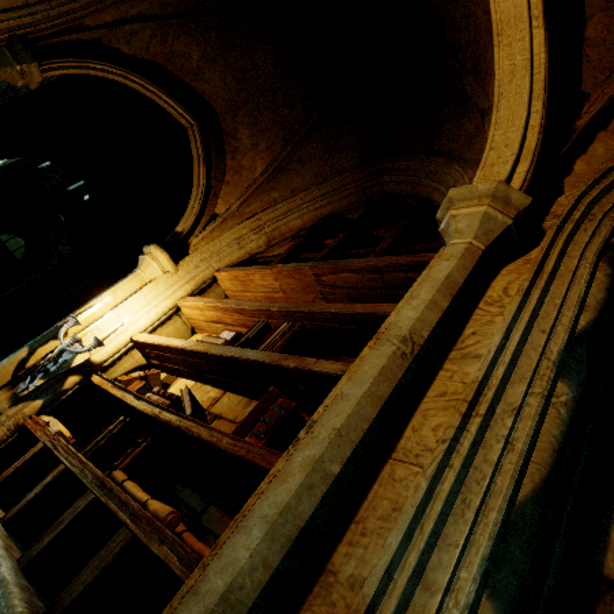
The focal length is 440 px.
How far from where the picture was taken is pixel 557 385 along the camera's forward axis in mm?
1601

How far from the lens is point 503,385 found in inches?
61.4

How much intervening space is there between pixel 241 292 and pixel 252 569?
13.0 ft

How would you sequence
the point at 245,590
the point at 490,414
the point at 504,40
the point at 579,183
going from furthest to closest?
the point at 504,40, the point at 579,183, the point at 490,414, the point at 245,590

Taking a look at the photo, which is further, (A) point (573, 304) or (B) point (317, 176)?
(B) point (317, 176)

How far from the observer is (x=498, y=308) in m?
1.80

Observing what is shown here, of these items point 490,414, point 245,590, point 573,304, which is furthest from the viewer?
point 573,304

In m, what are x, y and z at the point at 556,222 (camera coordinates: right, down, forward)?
(1.24, -0.42, 2.06)

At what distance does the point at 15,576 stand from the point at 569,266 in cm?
297

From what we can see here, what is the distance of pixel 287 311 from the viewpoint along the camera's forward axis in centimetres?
340

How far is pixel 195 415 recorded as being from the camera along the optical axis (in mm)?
2911

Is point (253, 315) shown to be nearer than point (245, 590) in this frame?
No

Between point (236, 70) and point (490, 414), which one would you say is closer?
point (490, 414)

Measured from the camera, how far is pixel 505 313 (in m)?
1.72

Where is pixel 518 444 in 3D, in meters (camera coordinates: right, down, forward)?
(0.69, 0.44, 1.44)

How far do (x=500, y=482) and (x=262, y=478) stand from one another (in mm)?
1219

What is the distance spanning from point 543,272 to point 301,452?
131 centimetres

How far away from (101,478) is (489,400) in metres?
2.27

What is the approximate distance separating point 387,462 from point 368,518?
0.62ft

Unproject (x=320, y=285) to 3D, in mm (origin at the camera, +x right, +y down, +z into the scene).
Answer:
(132, -215, 3969)

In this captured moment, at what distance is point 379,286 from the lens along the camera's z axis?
347cm

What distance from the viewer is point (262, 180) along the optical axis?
5.58m

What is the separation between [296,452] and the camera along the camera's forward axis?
4.67ft
